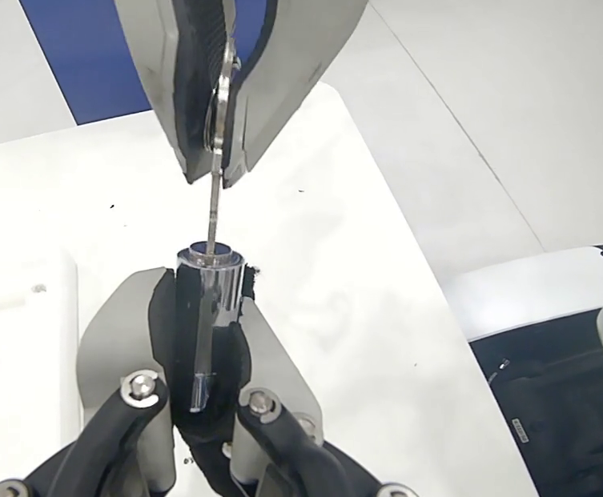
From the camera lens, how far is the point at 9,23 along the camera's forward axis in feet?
6.413

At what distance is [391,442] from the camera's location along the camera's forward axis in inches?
13.79

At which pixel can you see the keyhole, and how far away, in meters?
(202, 251), 0.112 meters

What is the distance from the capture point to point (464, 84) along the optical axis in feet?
5.821

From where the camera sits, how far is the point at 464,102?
1705 mm

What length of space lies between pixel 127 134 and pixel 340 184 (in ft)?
1.096

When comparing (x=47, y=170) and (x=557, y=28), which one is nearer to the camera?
(x=47, y=170)

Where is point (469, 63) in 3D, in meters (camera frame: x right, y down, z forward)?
(0.676, -0.753, 1.858)

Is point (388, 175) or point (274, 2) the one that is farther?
point (388, 175)

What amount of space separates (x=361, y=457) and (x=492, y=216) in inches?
47.83

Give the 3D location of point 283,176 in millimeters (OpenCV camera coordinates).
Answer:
(-26, -96, 545)

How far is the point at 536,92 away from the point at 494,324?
4.615 feet

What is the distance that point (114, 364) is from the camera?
0.083m

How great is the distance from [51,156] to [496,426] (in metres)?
0.664

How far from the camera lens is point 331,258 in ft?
1.541

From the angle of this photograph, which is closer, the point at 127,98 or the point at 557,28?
the point at 127,98

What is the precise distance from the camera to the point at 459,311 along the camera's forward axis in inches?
29.44

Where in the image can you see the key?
(215, 213)

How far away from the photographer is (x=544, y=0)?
2.217m
